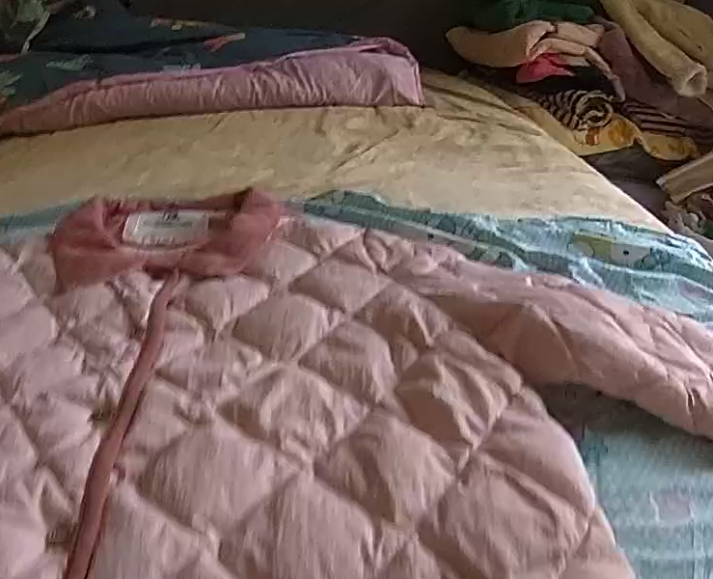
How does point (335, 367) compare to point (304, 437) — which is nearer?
point (304, 437)

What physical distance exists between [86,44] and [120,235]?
42.53 inches

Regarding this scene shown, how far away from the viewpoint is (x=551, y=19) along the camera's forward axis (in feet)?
5.234

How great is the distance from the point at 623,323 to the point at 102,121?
46.81 inches

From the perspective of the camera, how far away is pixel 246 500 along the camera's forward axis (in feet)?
0.890

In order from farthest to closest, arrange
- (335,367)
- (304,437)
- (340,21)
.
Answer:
(340,21) > (335,367) > (304,437)

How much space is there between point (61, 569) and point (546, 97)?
1698 mm

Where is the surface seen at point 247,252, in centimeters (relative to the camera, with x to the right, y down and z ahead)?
(-9.7, -3.5, 53.2)

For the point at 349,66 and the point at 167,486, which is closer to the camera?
the point at 167,486

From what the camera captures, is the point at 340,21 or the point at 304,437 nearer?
the point at 304,437

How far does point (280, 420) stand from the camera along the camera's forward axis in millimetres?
328

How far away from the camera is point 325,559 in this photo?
9.52 inches

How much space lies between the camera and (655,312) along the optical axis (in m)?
0.476

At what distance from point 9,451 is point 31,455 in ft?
0.056

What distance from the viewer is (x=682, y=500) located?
12.32 inches

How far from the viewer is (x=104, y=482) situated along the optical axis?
10.86 inches

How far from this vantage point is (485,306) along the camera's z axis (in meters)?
0.428

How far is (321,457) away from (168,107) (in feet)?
3.772

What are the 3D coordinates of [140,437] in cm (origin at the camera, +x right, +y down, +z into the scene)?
(-12.1, 8.1, 31.0)

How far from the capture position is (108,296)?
1.543 feet

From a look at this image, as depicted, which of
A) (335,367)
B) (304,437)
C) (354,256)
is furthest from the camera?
(354,256)

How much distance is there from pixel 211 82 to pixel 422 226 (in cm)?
83.7

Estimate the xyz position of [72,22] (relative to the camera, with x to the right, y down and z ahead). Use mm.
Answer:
(-737, -798, 1417)
